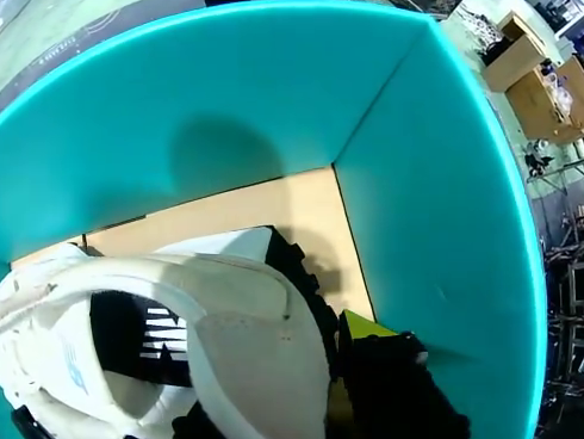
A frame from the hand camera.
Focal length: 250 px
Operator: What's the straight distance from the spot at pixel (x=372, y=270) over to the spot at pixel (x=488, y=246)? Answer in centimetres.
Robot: Around 10.1 cm.
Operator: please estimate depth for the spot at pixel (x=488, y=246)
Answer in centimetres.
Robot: Roughly 6.2 cm.
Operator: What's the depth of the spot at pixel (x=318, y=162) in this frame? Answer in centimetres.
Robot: Somewhere near 17.2 cm.
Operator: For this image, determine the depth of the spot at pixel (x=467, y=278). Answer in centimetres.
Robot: Around 7.4 cm.
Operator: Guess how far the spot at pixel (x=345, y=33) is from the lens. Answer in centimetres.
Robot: 6.4 cm.
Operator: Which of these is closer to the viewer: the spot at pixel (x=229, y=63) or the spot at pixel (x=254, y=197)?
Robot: The spot at pixel (x=229, y=63), by the look of it.
